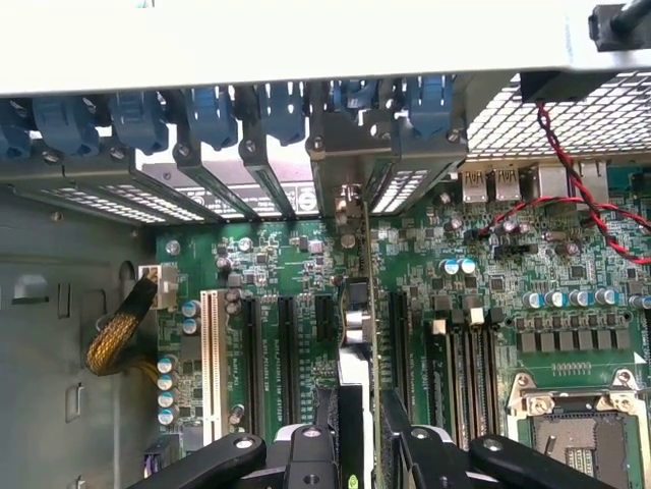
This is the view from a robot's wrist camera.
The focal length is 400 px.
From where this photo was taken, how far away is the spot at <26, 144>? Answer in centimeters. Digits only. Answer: 12
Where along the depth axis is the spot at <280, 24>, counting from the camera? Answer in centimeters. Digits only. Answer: 8
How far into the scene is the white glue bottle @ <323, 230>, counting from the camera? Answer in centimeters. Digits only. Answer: no white glue bottle visible
